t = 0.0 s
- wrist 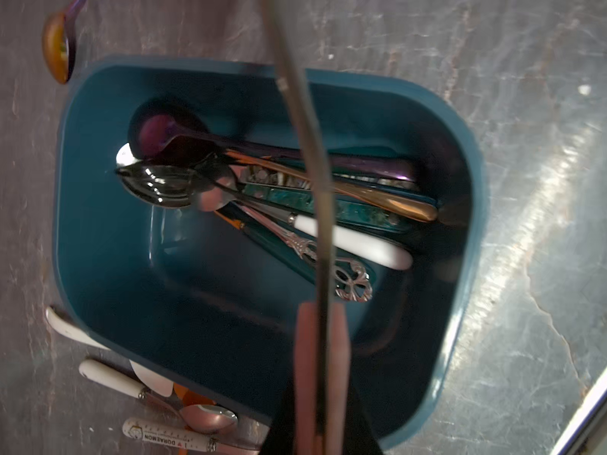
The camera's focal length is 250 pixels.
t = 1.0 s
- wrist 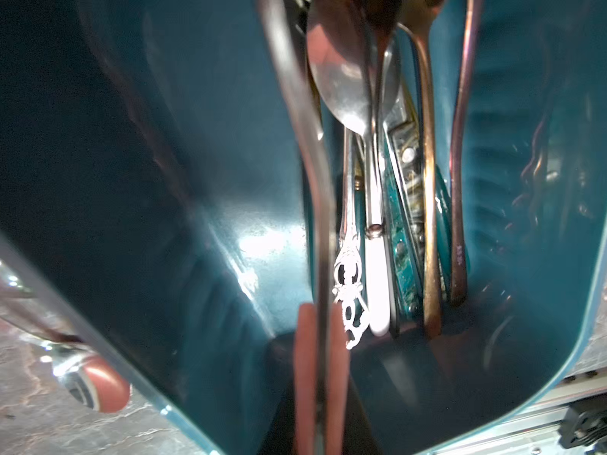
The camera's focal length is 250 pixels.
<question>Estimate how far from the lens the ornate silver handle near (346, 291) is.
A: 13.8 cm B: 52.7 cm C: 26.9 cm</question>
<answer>A</answer>
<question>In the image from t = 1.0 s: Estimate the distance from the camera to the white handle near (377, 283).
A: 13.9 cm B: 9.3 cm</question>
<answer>A</answer>
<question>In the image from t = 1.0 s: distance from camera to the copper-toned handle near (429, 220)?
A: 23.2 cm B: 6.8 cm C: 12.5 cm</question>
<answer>C</answer>
